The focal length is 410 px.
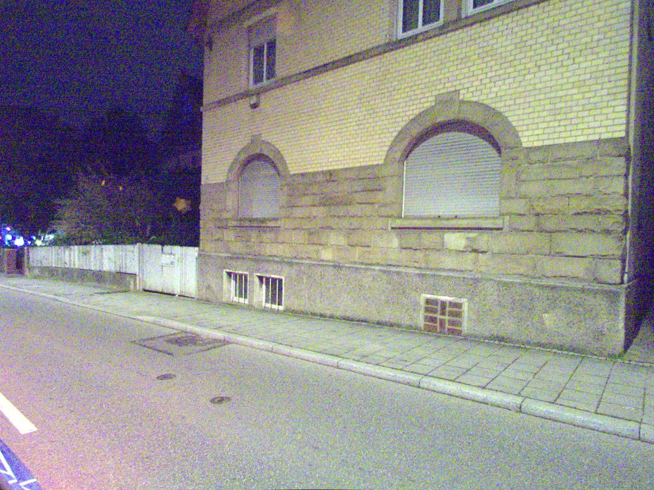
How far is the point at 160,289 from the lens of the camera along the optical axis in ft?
40.6

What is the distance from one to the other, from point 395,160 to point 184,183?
757 inches

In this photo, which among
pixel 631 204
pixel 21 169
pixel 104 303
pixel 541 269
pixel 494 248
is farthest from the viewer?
pixel 21 169

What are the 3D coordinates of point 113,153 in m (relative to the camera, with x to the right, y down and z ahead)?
(-20.28, -8.47, 38.27)

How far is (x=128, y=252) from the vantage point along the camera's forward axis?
1351 centimetres

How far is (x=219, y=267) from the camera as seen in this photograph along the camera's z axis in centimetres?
1029

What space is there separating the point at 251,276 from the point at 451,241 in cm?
480

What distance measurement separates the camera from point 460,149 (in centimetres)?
652

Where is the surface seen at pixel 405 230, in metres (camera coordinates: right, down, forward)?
(1.32, -0.23, 6.91)

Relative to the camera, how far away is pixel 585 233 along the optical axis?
17.2ft

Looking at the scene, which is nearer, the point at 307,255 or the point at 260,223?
the point at 307,255

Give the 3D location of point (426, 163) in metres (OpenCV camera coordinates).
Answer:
(1.68, -1.34, 6.92)

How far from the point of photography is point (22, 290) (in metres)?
14.6

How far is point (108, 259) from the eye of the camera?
14586 mm

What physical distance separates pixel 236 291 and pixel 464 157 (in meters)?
6.37

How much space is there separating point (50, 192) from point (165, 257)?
67.6ft

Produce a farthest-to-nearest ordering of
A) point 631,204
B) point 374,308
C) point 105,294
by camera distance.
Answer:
point 105,294
point 374,308
point 631,204

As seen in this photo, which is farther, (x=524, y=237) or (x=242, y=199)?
(x=242, y=199)

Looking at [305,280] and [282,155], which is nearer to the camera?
[305,280]

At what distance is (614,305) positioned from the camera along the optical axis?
198 inches

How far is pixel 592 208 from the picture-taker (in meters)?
5.21

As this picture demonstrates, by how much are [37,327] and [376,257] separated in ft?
21.7

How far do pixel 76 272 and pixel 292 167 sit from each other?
12.6 m
